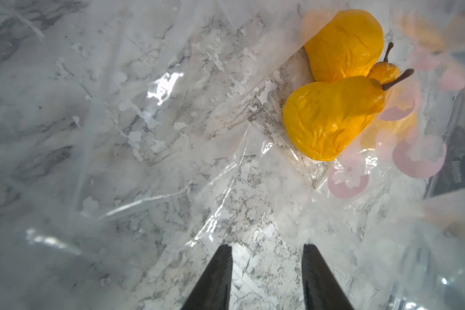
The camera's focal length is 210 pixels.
Query: left or right for the pear at (x=329, y=111)
Result: right
Query: If the end effector travels 200 millimeters straight along where it's pointed, does it stop short of the pear at (x=329, y=111)?
Result: No
